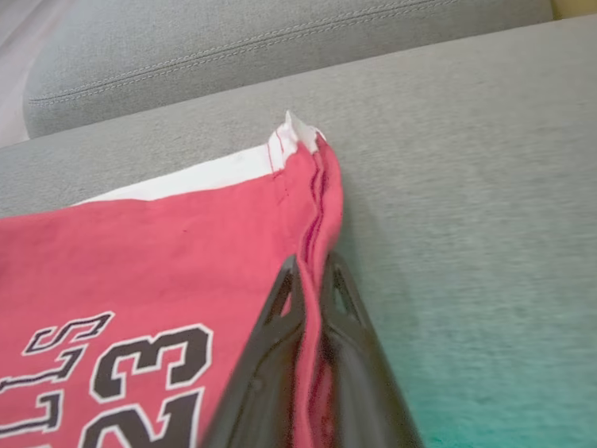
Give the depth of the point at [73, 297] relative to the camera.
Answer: 4.9 inches
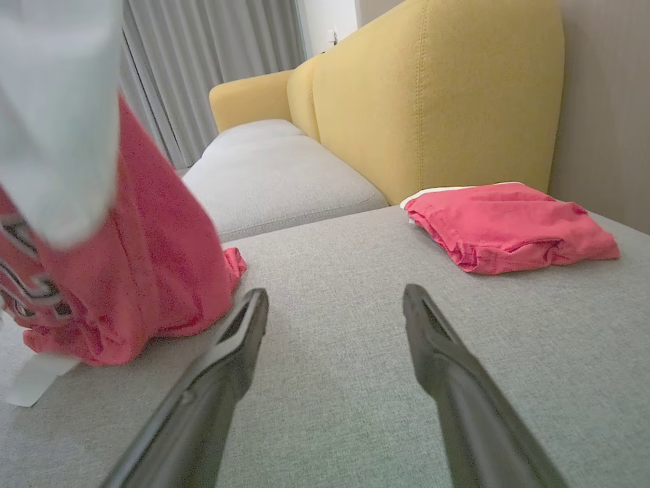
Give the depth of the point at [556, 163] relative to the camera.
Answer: 26.2 inches
